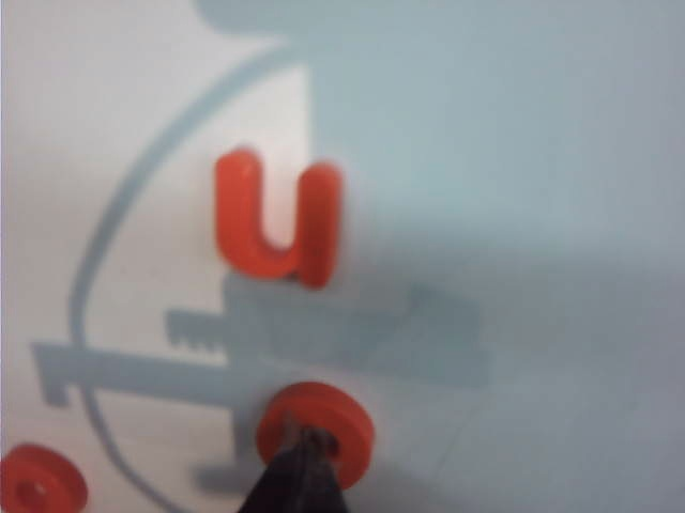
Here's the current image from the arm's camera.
(1) Range to point 505,188? [cm] Just the number.
Solution: 7.7
(2) I want to know how far point 455,449 is from point 257,422. [cm] Just the number.
Solution: 4.2
(3) Estimate how far from the lens point 483,219 is. [cm] Just the number.
Solution: 8.0
(4) depth from camera for point 257,422
[cm] Just the number.
Solution: 10.5
(5) How far away from the viewer does point 5,243 sit? [cm] Just the number.
Solution: 10.0
